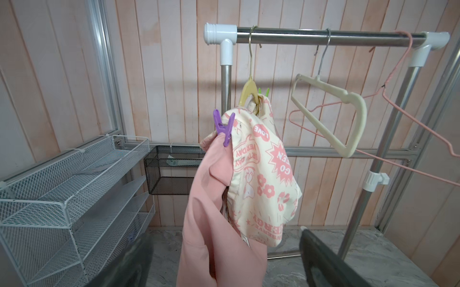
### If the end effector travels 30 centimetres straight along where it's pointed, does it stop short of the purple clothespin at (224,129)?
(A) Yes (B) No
B

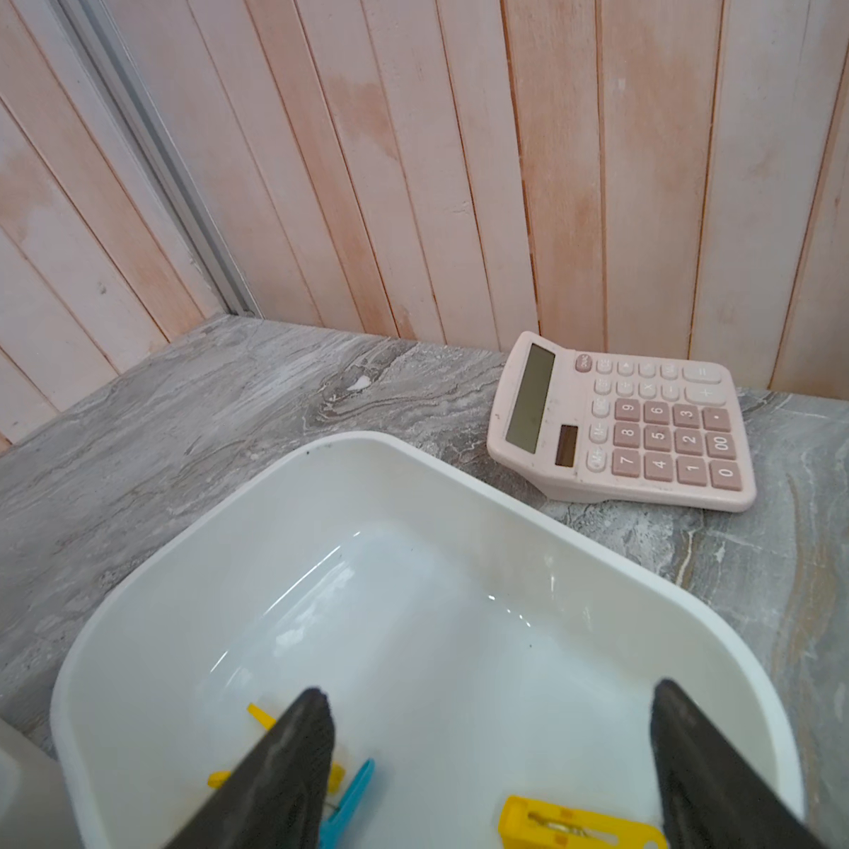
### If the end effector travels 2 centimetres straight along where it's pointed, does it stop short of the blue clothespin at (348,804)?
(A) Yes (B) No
A

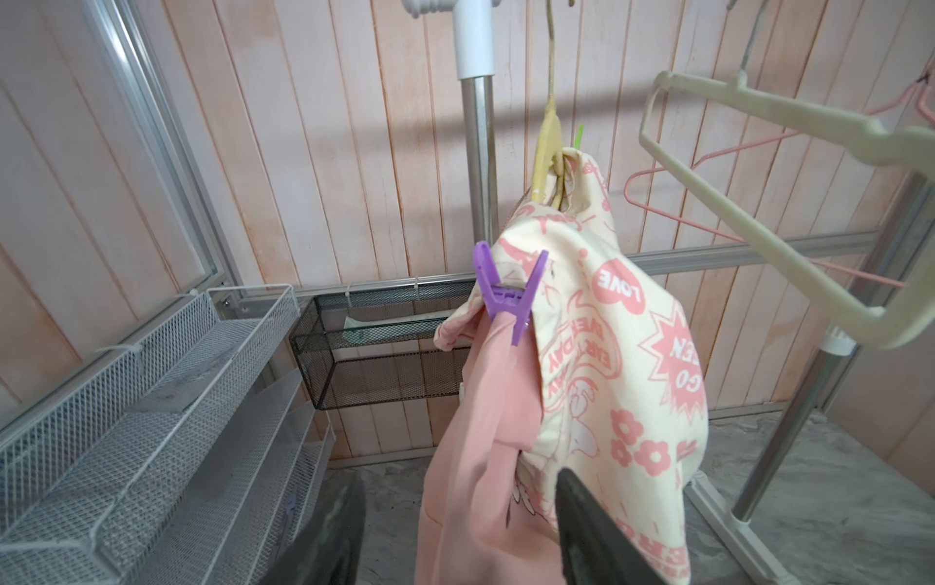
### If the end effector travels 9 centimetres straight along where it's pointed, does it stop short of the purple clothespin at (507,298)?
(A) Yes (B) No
B

